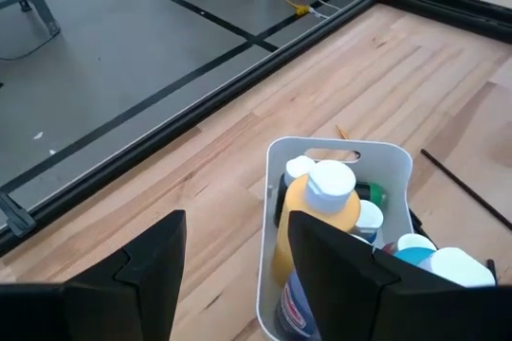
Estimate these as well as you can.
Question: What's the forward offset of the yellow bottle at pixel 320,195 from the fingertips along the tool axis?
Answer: 70 mm

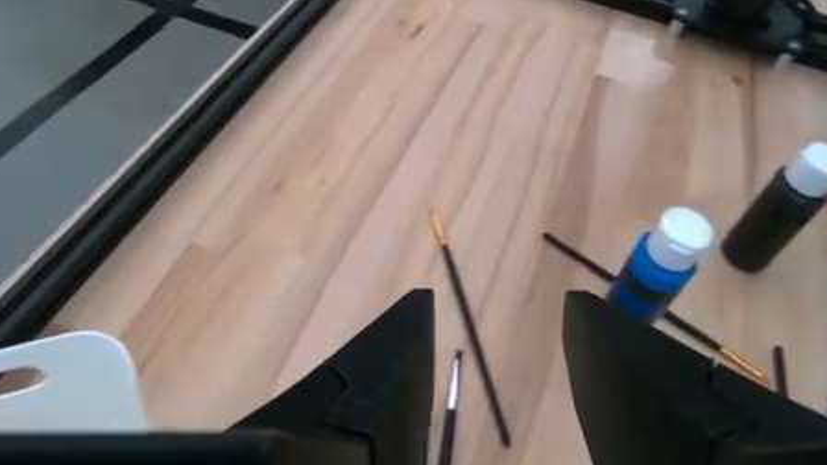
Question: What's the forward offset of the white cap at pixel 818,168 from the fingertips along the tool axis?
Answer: 238 mm

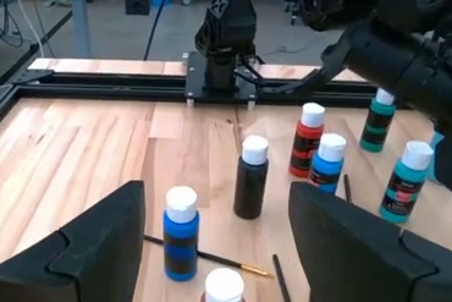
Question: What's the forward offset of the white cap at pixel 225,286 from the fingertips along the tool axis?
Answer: 125 mm

